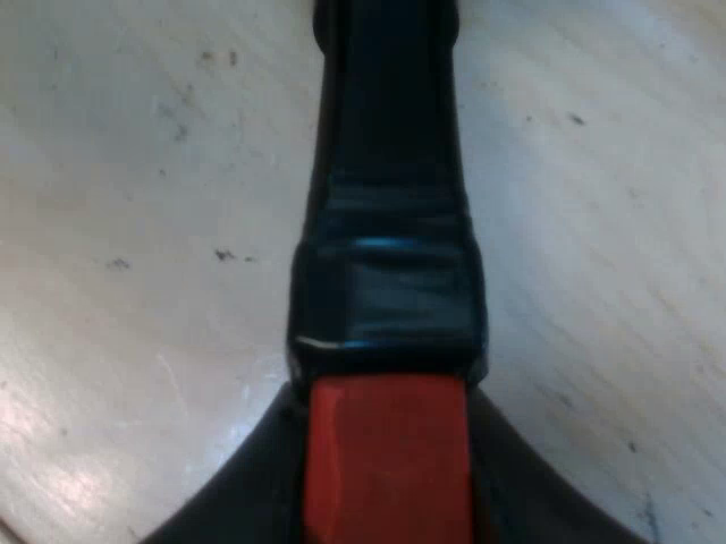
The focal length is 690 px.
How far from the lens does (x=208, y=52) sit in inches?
7.58

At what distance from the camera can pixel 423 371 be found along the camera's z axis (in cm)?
8.9

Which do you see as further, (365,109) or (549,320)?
(549,320)

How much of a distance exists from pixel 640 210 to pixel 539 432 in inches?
2.62

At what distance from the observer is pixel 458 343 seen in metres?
0.089

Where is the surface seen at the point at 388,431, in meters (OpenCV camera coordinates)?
(0.002, 0.018, 0.085)

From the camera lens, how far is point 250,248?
17.9 cm

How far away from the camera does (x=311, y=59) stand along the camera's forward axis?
0.194m

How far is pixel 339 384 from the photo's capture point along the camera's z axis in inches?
3.44

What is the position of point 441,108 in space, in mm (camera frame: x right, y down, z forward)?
(11, -27, 107)

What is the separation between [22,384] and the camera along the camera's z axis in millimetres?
168

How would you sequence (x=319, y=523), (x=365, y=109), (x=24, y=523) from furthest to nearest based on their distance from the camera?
(x=24, y=523), (x=365, y=109), (x=319, y=523)

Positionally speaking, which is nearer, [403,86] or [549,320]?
[403,86]

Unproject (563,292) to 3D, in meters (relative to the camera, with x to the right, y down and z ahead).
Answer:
(0.050, 0.002, 0.181)

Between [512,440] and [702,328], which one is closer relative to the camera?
[512,440]

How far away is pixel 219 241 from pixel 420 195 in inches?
3.66

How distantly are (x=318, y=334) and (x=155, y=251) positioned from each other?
10.3 cm

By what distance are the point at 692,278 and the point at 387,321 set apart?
0.412ft

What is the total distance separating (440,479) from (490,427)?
0.038 ft

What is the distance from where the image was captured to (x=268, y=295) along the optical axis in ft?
0.579

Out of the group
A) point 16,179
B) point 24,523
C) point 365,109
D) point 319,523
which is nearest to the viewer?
point 319,523

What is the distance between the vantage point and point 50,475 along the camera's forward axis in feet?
0.535

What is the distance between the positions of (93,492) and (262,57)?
121 millimetres
